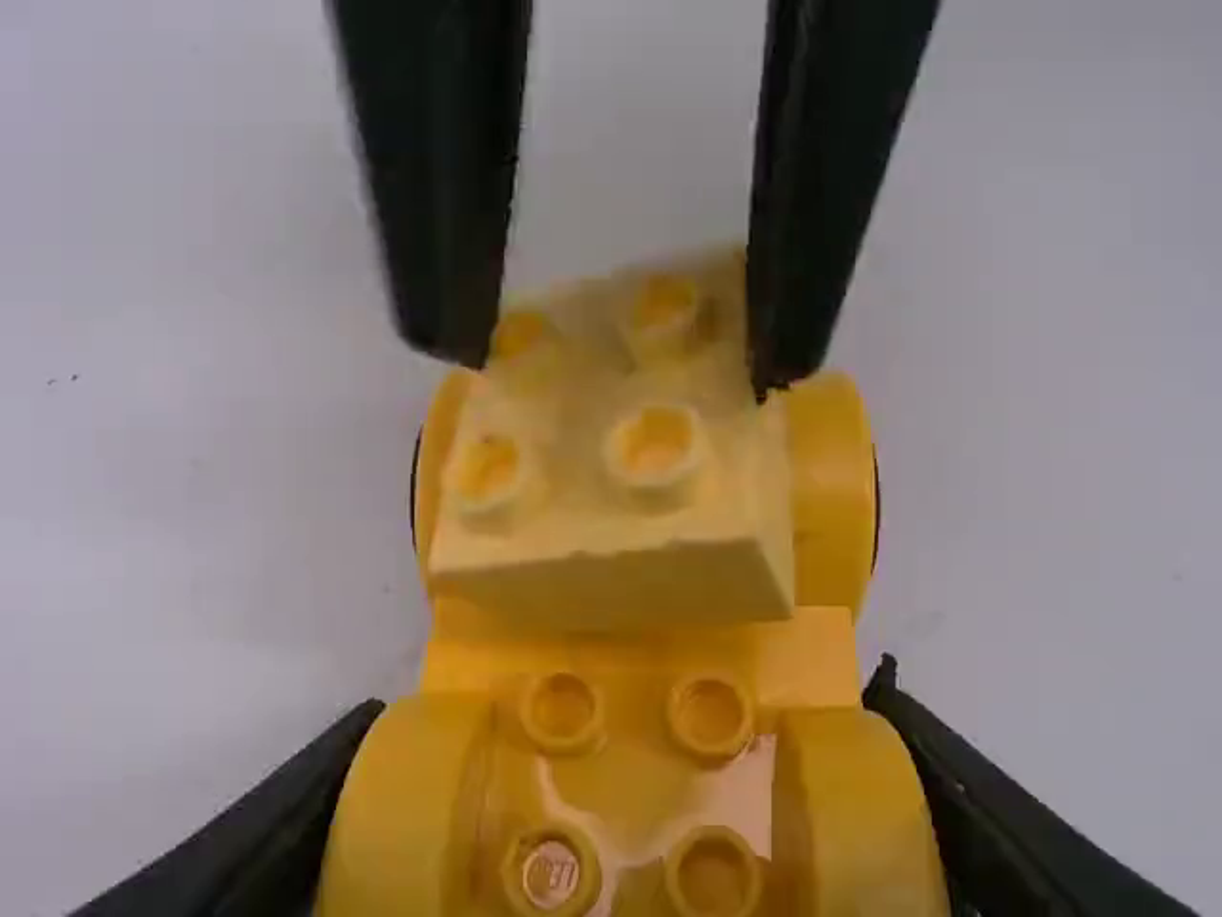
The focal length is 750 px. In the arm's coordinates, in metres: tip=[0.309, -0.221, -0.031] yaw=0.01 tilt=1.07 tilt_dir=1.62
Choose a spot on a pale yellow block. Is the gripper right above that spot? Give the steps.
Pale yellow block: at (611, 478)
Spot straight below the gripper: (631, 736)
Gap right in the image: about 0.001 m
Gap up in the image: about 0.011 m
Image right, in the arm's axes = (cos(yaw), sin(yaw)) = (cos(0.01), sin(0.01)) = (1.000, 0.010)
Image up, in the arm's axes = (-sin(yaw), cos(yaw)) = (-0.010, 1.000)
Move = gap right * image right + gap up * image up = 0.001 * (1.000, 0.010) + 0.011 * (-0.010, 1.000) = (0.001, 0.011) m
Target = tip + move = (0.309, -0.221) + (0.001, 0.011) = (0.310, -0.210) m
Distance to move = sqrt(0.001^2 + 0.011^2) = 0.011 m
Lined up (within 0.02 m)? 0.011 < 0.02, so yes
